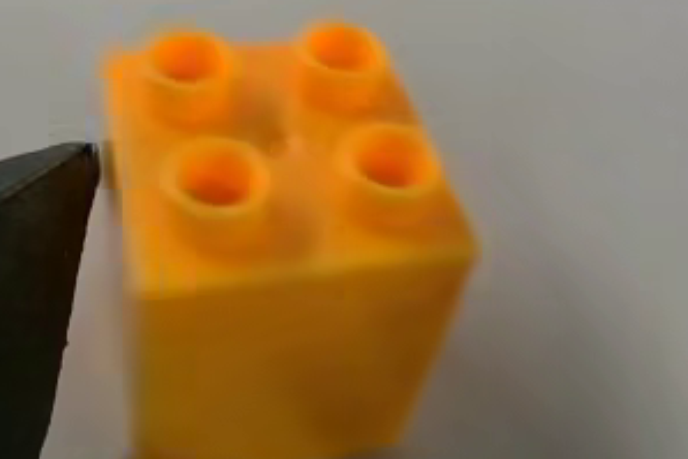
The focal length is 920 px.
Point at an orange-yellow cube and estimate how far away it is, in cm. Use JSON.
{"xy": [301, 252], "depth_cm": 8.4}
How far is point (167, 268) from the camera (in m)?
0.083
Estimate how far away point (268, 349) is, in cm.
9.1
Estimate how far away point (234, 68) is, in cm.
9.7
